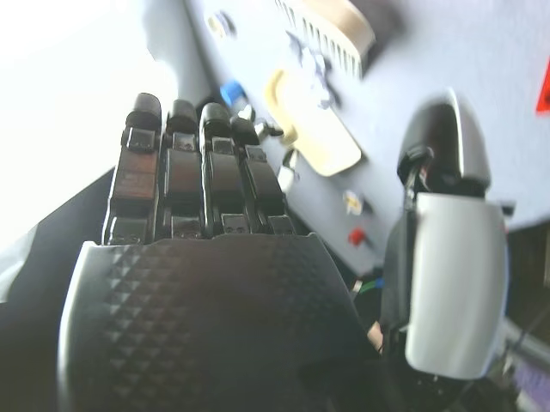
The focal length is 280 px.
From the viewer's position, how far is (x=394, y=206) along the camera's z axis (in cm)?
48.1

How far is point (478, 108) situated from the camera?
0.836 feet
